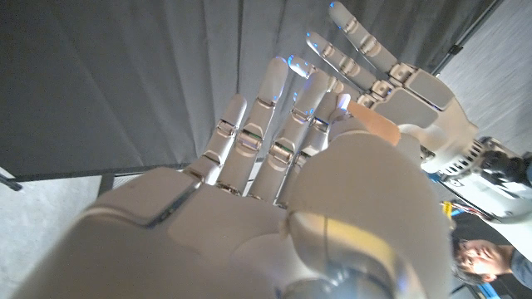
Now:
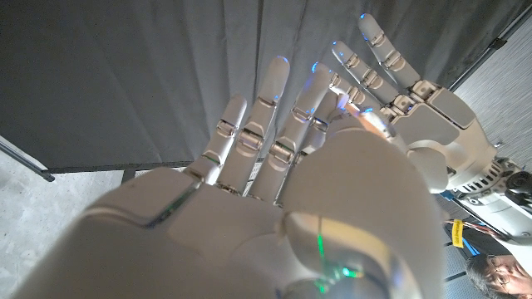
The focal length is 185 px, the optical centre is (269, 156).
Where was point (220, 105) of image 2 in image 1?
[203, 106]
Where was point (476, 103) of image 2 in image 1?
hidden
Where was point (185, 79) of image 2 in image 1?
[167, 79]
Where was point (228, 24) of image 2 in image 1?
[209, 25]
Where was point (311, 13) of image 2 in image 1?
[289, 17]
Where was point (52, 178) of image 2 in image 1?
[19, 187]
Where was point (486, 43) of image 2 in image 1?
[446, 49]
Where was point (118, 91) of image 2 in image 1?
[95, 92]
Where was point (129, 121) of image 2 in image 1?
[107, 123]
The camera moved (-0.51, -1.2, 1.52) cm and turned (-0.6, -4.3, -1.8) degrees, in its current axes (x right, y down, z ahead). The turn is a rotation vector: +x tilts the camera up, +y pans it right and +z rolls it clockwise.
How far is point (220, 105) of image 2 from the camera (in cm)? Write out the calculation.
Same point in image 1: (203, 106)
Lens distortion: small
With the camera's turn undone = (203, 106) rotated by (0.6, 4.3, 1.8) degrees = (220, 103)
Shift in y = 103 - 105 = -2 px, too small to triangulate
Depth ≈ 61.0 cm
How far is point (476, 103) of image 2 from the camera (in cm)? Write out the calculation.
Same point in image 1: hidden, so can't triangulate
Depth ≈ 133.8 cm
